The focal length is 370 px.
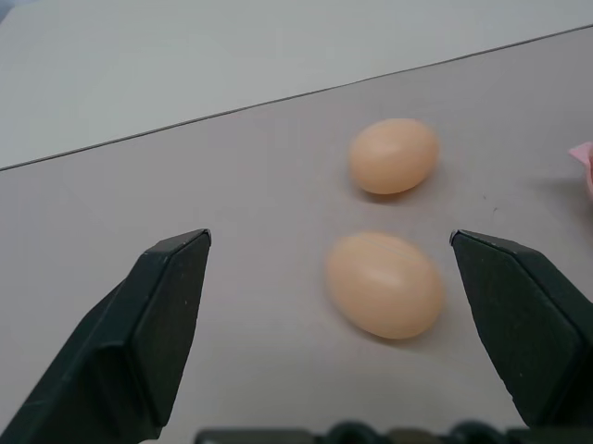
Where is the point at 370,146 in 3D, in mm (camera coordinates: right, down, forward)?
(37, -39, 184)

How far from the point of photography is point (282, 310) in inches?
6.35

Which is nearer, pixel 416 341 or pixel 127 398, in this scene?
pixel 127 398

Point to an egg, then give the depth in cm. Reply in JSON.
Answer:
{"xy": [385, 286], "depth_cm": 13.4}

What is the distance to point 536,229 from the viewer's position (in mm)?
173

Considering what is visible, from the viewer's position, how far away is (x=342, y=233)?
18.7cm

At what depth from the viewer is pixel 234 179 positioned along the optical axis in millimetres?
223

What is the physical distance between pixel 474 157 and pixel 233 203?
0.459 ft

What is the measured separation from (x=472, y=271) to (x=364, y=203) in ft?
0.35

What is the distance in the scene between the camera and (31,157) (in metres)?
0.27

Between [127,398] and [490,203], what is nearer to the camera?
[127,398]

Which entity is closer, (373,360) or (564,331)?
(564,331)

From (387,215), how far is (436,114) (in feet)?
0.30

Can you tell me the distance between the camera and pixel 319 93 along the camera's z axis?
0.27 meters

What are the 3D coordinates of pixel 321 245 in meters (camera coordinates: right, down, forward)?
(0.012, 0.011, 0.184)

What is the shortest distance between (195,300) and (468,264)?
0.07m

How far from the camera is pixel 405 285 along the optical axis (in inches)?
5.21

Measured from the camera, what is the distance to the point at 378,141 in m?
0.18
